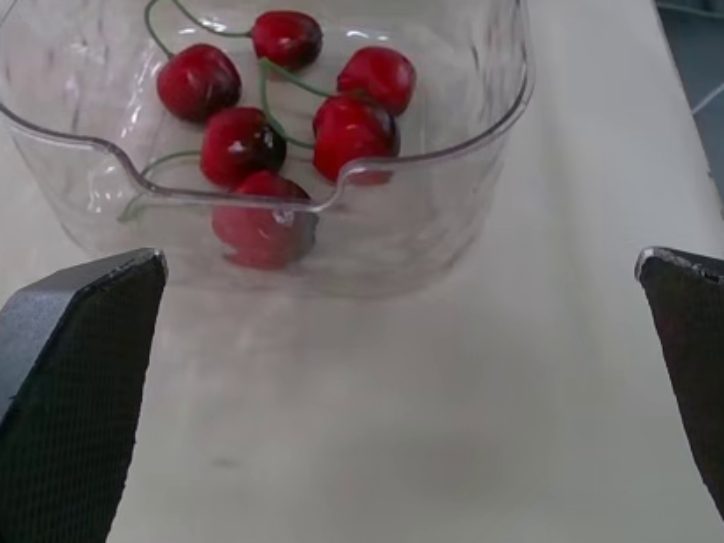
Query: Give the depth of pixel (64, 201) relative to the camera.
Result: It's about 0.230 metres away.
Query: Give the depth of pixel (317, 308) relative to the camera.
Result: It's about 0.217 metres away.
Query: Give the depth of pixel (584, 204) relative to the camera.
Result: It's about 0.246 metres away.
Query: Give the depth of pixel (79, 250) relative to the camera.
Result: It's about 0.223 metres away.
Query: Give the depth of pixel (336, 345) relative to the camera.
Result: It's about 0.210 metres away.
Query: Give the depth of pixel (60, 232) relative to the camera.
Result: It's about 0.225 metres away.
